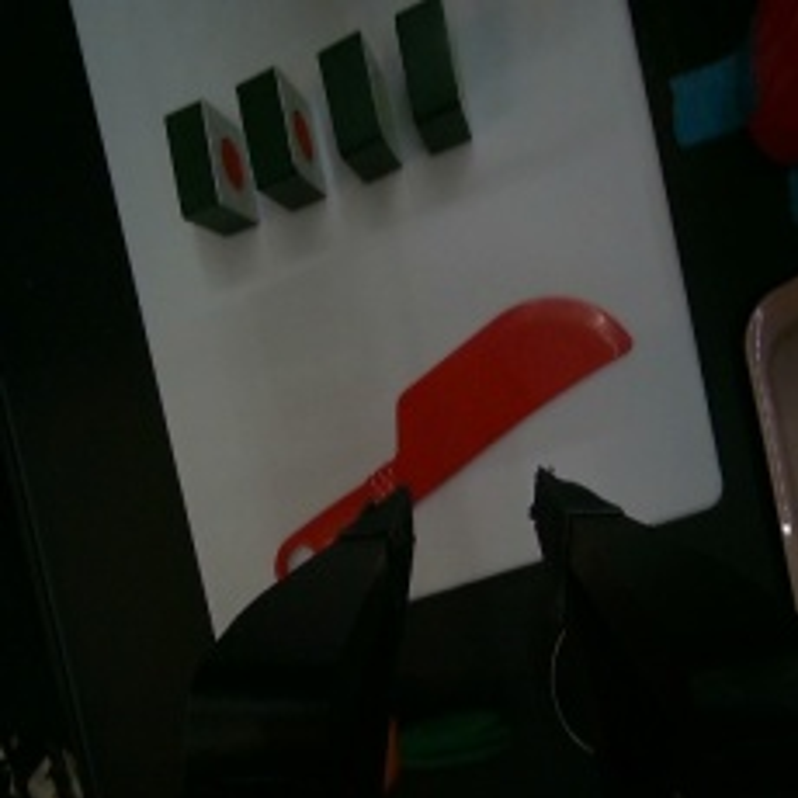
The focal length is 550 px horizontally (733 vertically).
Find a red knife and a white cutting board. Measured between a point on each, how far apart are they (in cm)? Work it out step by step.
Red knife: pixel (542, 348), depth: about 26.2 cm
White cutting board: pixel (286, 348), depth: about 28.4 cm
Difference in the image plane: about 13.0 cm
Depth difference = 28.4 - 26.2 = 2.2 cm
Distance = sqrt(difference in the image plane^2 + depth difference^2) = sqrt(13.0^2 + 2.2^2) = 13.2 cm
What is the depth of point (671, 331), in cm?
25.4
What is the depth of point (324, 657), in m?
0.077
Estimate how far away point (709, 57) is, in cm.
24.7
